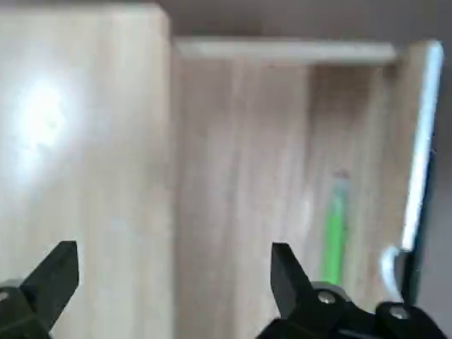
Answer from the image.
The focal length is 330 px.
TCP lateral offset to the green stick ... 14 centimeters to the right
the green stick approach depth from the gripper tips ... 16 centimeters
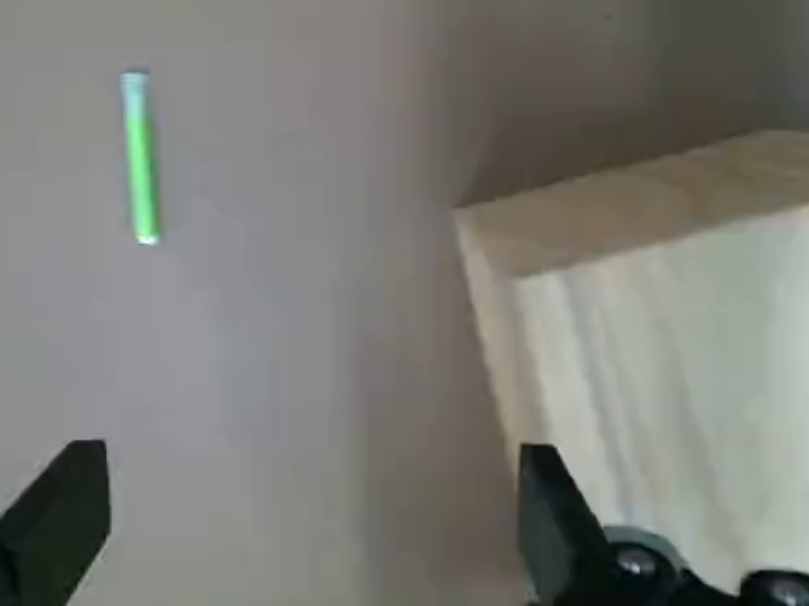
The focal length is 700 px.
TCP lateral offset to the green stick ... 17 centimeters to the left
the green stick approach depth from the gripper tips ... 40 centimeters
